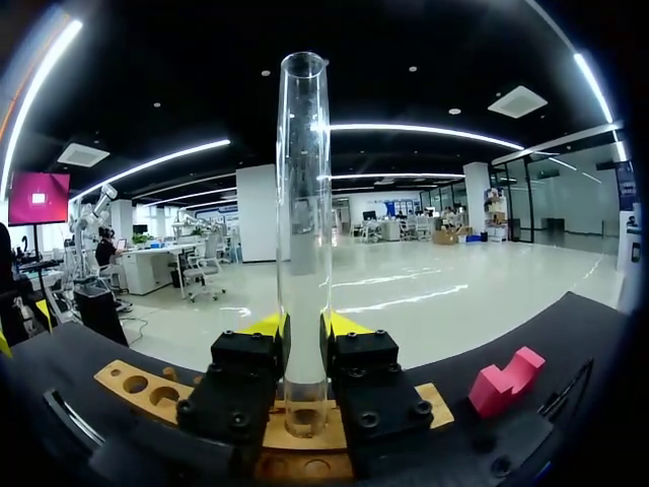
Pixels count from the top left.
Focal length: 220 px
So which is further, the test tube seen at (304,204) or the point at (371,208)? Return JSON.
=> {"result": "point at (371,208)"}
Of the two, the point at (442,383) and the point at (307,267), which one is farther back? Return JSON.
=> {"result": "point at (442,383)"}
Distance from camera to the point at (427,159): does it exceed 350 centimetres? Return JSON.
=> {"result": true}
